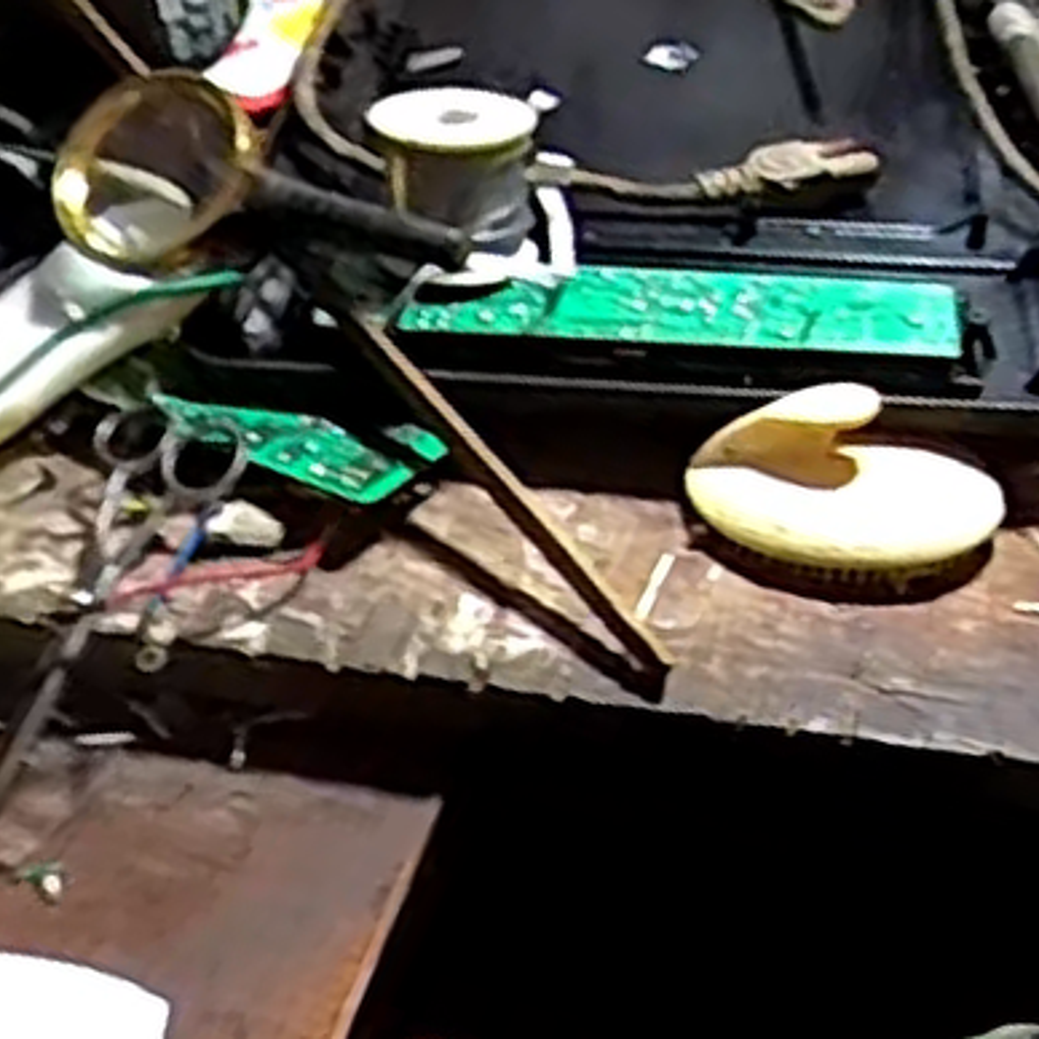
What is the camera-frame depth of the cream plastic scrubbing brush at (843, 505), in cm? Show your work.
Edges: (683, 491), (1003, 491)
Actual size across the line of sight ≈ 9.5 cm
Size in the image = 1003 − 683 = 320 px
Focal length ≈ 1670 px
Depth = focal length × actual size / size in the image = 1670 × 9.5 / 320 = 49.6 cm
